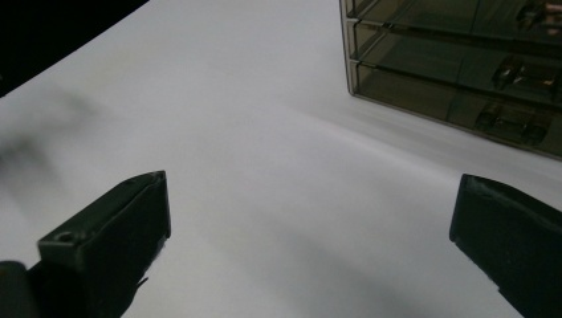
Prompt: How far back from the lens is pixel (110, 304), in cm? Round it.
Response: roughly 6 cm

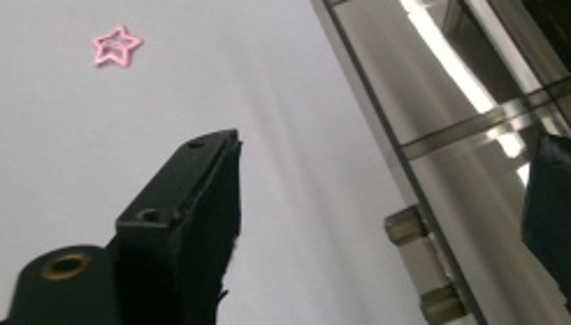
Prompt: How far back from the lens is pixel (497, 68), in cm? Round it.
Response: roughly 23 cm

